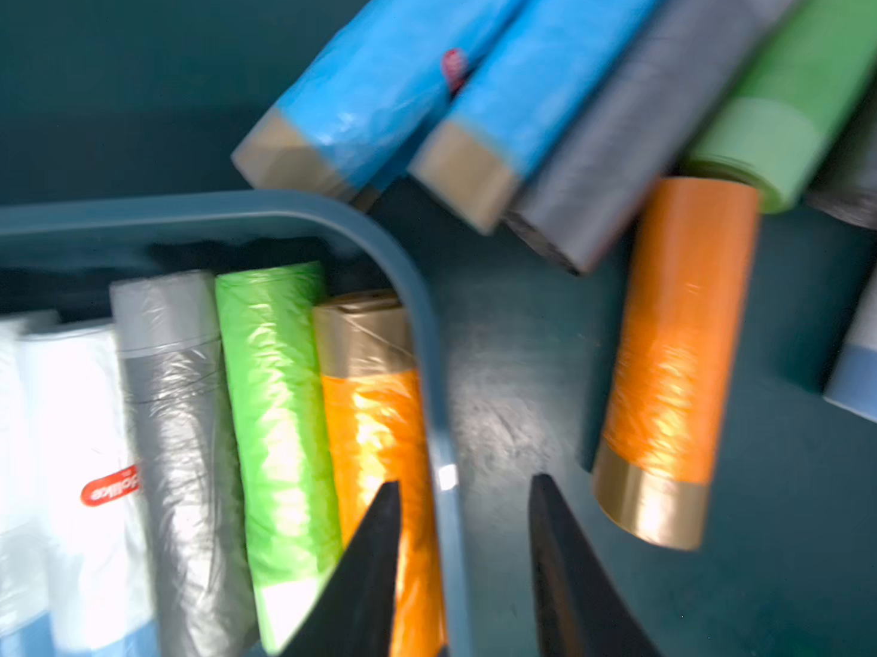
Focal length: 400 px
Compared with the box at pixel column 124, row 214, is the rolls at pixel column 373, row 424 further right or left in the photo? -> right
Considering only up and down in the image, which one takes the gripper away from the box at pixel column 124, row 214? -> down
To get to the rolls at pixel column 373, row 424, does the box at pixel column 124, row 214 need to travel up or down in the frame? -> down
